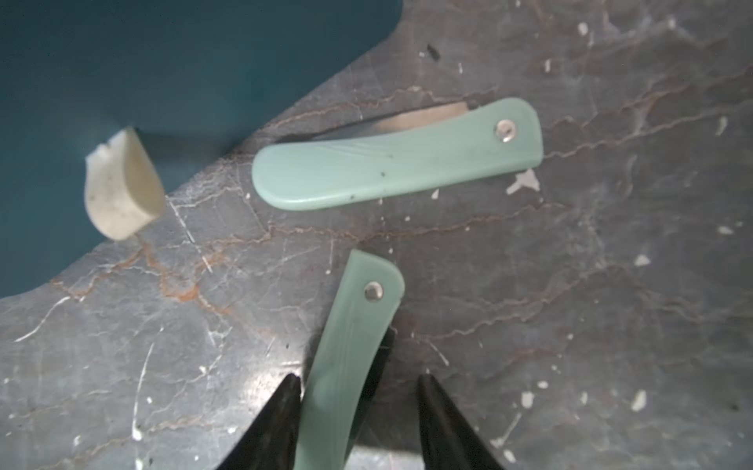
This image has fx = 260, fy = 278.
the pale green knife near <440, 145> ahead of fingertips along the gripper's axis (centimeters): 2.8
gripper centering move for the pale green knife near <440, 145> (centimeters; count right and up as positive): [+2.5, +7.4]
